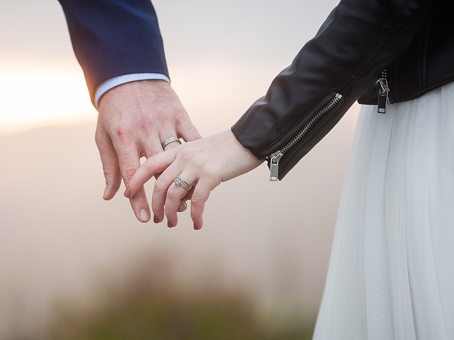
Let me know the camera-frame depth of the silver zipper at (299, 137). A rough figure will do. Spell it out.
six hundred thirty-five millimetres
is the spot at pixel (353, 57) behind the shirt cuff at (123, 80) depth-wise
nope
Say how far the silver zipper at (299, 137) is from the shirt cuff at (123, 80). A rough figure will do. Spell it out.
two hundred seventy-three millimetres
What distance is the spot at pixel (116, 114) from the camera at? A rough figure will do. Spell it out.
seven hundred ninety-one millimetres
